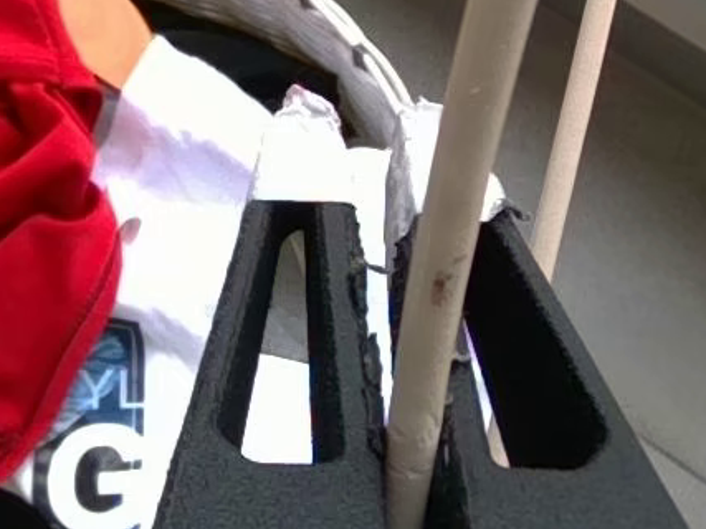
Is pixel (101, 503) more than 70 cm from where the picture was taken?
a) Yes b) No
b
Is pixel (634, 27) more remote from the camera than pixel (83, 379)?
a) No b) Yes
b
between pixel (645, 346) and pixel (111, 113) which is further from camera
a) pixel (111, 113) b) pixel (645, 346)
b
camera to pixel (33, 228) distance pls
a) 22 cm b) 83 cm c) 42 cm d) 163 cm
c
